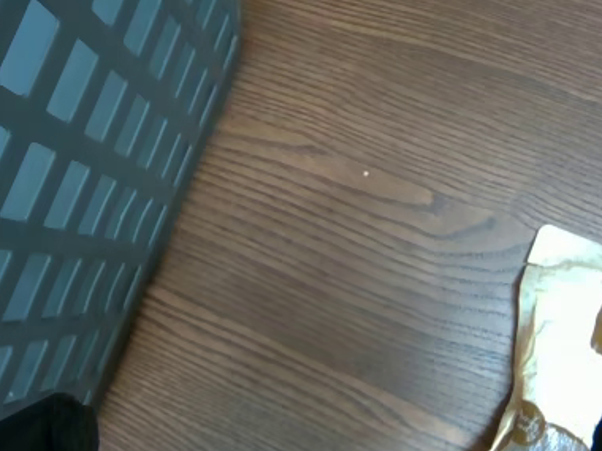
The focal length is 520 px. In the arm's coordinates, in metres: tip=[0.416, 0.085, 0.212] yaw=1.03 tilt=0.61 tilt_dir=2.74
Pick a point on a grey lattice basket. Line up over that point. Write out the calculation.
Grey lattice basket: at (27, 72)
Where the gripper would land: (365, 353)
Gap right in the image ≈ -0.095 m
Gap up in the image ≈ 0.091 m
Image right, in the arm's axes = (cos(yaw), sin(yaw)) = (cos(1.03), sin(1.03)) = (0.515, 0.857)
Image up, in the arm's axes = (-sin(yaw), cos(yaw)) = (-0.857, 0.515)
Move = gap right * image right + gap up * image up = -0.095 * (0.515, 0.857) + 0.091 * (-0.857, 0.515) = (-0.127, -0.035) m
New position = tip + move = (0.416, 0.085) + (-0.127, -0.035) = (0.289, 0.050) m
Distance to move = sqrt((-0.127)^2 + (-0.035)^2) = 0.132 m
Already lined up (within 0.02 m)? 0.132 >= 0.02, so no
